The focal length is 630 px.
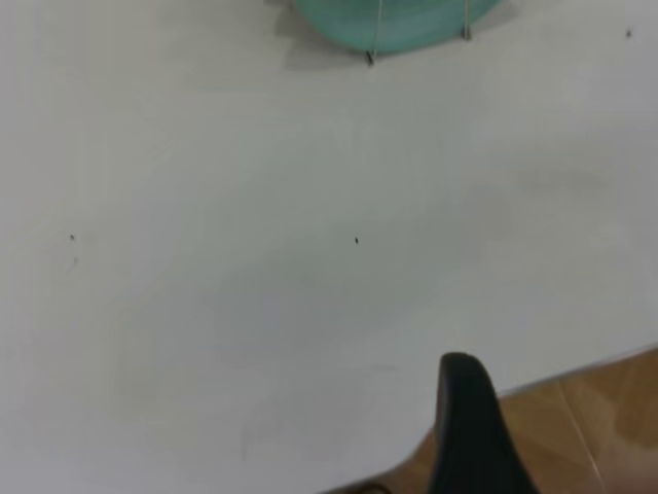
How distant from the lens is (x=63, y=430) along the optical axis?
0.43 m

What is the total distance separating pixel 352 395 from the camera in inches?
16.80

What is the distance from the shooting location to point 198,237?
1.572ft

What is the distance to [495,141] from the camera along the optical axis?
0.49 metres

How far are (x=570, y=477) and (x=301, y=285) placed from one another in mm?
219

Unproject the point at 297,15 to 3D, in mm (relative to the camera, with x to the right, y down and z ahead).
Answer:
(-33, -208, 553)

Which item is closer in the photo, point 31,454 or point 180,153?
point 31,454

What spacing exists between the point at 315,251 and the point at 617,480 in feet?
0.83

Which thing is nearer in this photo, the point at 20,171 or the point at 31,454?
the point at 31,454

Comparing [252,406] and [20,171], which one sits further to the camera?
[20,171]

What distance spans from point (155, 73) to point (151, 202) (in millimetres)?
122

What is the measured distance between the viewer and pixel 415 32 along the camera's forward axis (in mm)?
531

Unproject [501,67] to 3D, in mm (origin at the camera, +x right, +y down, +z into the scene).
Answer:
(135, -153, 518)

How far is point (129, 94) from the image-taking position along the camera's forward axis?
20.98 inches

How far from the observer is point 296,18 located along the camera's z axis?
0.55 metres

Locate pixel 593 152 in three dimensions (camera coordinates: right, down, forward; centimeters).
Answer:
(19.6, -7.8, 48.3)

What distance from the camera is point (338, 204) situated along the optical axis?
482mm

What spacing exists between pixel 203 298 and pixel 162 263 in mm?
43

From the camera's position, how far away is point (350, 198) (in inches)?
19.01

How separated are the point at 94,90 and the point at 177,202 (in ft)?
0.44

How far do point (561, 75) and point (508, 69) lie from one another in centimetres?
4.2
